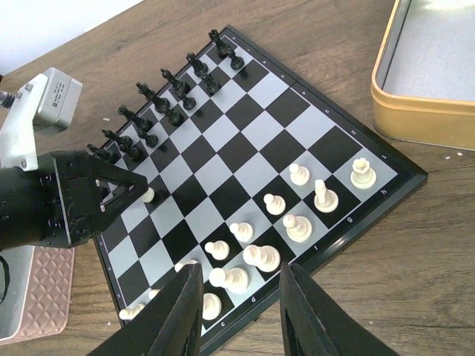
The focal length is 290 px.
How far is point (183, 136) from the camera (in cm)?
31.7
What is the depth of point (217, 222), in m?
0.260
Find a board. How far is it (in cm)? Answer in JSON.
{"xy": [211, 170], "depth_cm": 28.4}
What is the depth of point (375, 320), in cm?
19.8
